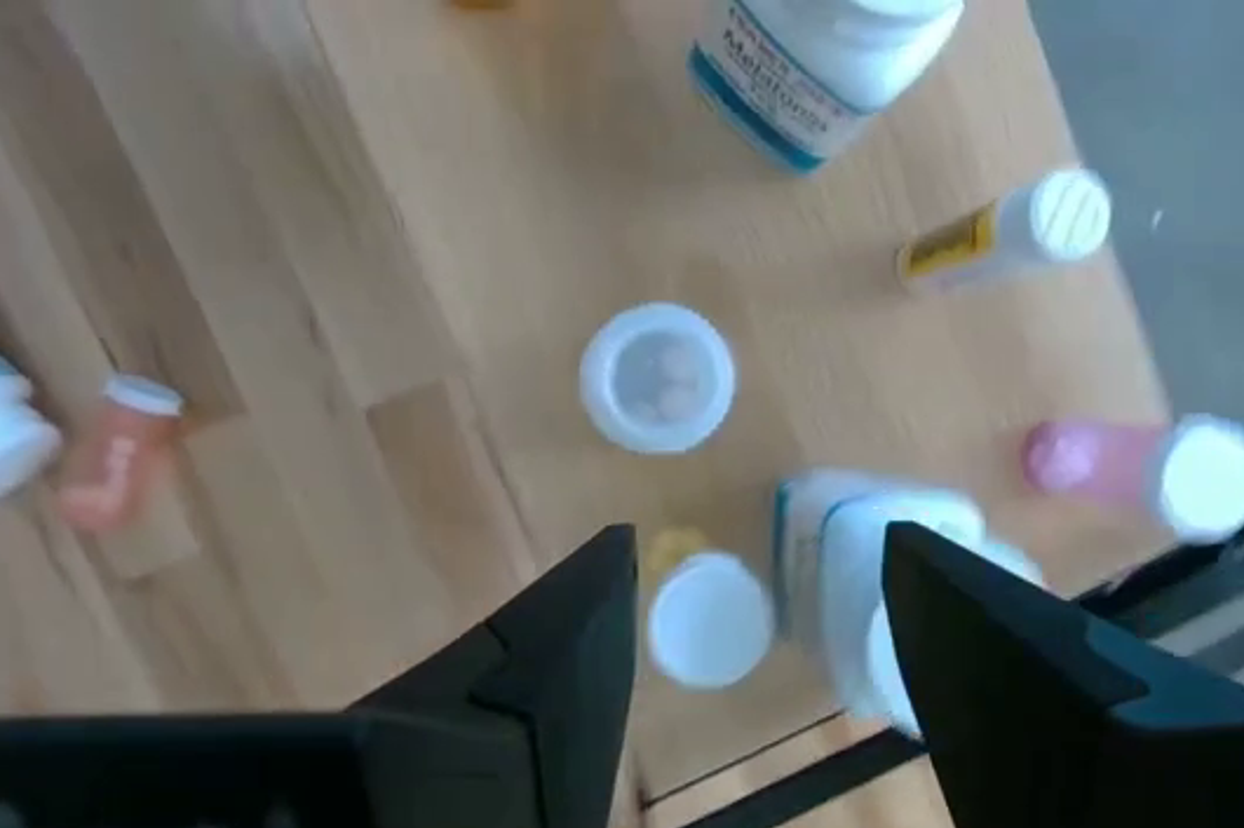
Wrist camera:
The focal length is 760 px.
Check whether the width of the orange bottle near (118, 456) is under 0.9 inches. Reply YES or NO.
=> NO
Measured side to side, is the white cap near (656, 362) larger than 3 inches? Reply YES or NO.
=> NO
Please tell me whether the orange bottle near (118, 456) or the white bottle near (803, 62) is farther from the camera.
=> orange bottle
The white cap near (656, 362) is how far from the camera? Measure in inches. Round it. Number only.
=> 6
